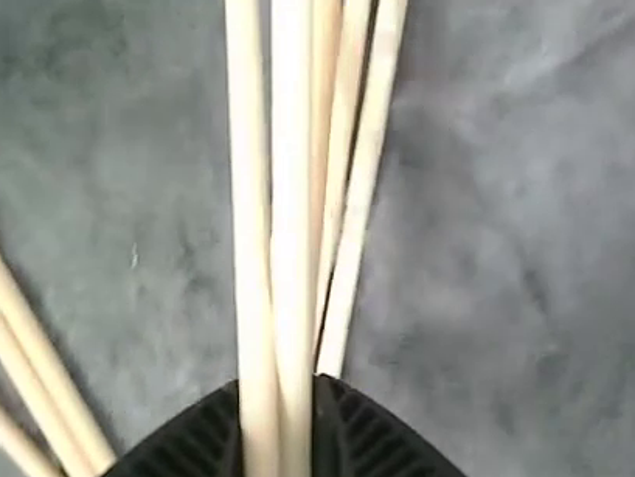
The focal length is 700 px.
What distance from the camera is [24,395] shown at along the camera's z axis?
16.8cm

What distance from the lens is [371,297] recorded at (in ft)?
0.54

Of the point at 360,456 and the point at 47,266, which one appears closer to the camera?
the point at 360,456

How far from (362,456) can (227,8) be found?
0.316ft

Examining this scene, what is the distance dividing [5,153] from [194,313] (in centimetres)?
5.4

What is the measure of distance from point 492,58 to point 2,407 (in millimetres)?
141

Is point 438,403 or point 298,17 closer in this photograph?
point 298,17

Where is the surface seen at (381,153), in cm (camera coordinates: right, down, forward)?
(1.4, -1.9, 15.9)

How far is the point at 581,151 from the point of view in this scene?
0.16 meters

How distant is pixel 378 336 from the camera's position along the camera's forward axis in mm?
167

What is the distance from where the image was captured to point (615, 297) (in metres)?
0.17

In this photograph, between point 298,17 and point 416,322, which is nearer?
point 298,17

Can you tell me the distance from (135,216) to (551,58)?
10.0 centimetres

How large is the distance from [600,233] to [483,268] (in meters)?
0.03

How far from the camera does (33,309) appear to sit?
166 millimetres

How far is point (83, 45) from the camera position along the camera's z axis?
15.4 centimetres

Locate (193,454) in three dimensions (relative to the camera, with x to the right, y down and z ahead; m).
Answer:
(-0.019, 0.032, 0.104)

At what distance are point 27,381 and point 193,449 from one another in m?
0.08

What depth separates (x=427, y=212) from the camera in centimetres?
16.2

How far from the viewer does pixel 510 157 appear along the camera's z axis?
0.16m

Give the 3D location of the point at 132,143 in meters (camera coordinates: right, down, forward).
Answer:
(-0.041, -0.021, 0.158)
